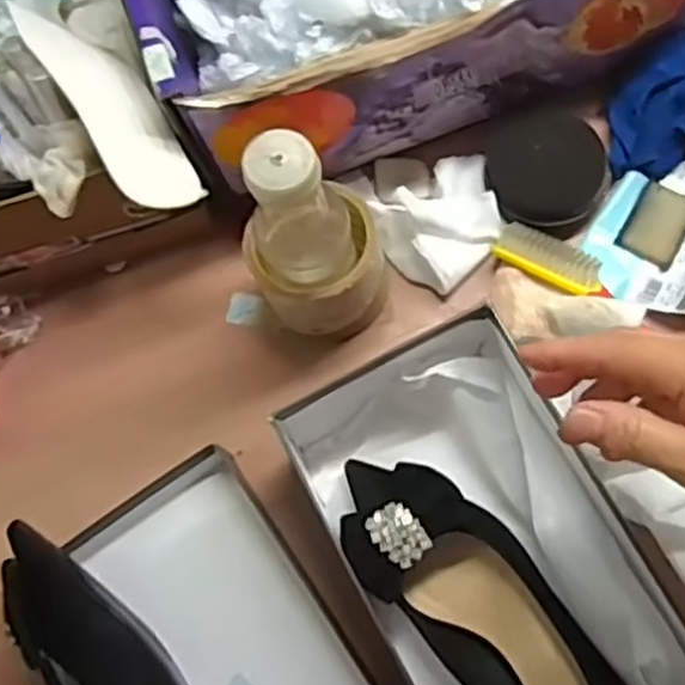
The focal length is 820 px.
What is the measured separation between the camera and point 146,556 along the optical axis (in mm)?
558

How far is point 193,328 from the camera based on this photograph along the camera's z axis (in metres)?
0.621

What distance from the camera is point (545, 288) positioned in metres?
0.561

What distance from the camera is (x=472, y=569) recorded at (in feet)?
1.699

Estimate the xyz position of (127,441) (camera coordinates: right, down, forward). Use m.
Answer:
(-0.150, 0.070, 0.607)

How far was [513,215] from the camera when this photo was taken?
591 millimetres

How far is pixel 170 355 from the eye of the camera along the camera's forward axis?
618mm

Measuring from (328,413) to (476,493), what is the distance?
4.57 inches

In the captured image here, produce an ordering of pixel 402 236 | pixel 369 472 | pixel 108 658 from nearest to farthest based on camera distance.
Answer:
pixel 108 658 → pixel 369 472 → pixel 402 236

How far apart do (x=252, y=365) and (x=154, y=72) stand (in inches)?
8.28

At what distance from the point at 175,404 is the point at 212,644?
165 millimetres

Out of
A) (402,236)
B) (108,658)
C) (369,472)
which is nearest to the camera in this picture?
(108,658)

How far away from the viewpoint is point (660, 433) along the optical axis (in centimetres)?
31.4

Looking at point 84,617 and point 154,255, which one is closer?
point 84,617

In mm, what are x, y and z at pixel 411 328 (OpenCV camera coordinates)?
(52, -11, 594)

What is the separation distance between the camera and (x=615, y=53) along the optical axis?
1.974ft

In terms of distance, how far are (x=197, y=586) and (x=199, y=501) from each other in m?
0.054

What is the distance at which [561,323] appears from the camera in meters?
0.546

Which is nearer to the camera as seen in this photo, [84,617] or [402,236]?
[84,617]

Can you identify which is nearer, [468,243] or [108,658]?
[108,658]

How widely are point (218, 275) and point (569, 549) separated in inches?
12.87

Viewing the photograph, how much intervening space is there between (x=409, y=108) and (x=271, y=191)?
0.194m

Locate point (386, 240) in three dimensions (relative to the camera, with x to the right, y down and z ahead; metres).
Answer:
(0.035, -0.077, 0.608)
